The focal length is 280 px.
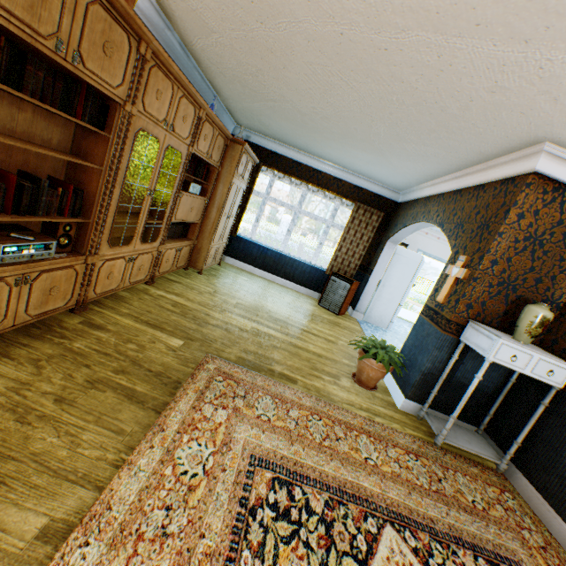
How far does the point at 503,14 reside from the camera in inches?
66.1

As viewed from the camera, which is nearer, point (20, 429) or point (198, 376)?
point (20, 429)

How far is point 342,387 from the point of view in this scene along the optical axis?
3.49 m

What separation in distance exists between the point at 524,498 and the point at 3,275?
16.0 feet

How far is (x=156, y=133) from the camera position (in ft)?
9.76

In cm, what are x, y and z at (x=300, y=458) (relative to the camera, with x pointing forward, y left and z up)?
(212, -13, -131)

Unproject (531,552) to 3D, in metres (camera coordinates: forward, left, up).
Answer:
(2.13, -1.87, -2.03)

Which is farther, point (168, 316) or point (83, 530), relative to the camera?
point (168, 316)

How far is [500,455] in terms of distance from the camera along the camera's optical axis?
10.4ft

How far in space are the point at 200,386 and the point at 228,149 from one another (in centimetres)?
423

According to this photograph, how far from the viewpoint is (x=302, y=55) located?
2895 millimetres

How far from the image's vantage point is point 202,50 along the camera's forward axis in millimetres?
3672

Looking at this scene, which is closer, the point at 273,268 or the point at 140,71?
the point at 140,71

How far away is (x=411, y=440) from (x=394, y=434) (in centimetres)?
19

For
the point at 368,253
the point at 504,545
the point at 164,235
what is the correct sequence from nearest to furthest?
the point at 504,545, the point at 164,235, the point at 368,253

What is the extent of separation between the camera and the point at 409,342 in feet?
12.8

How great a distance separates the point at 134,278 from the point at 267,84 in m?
3.18

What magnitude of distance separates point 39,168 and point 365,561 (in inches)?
140

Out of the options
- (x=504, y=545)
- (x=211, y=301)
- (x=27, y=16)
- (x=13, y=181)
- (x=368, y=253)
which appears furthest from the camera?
(x=368, y=253)

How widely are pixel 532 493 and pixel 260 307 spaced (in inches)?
158

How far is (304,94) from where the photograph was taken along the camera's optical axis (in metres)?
3.73

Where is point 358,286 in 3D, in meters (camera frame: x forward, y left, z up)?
(7.36, -1.97, -0.08)

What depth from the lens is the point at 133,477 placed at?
60.9 inches
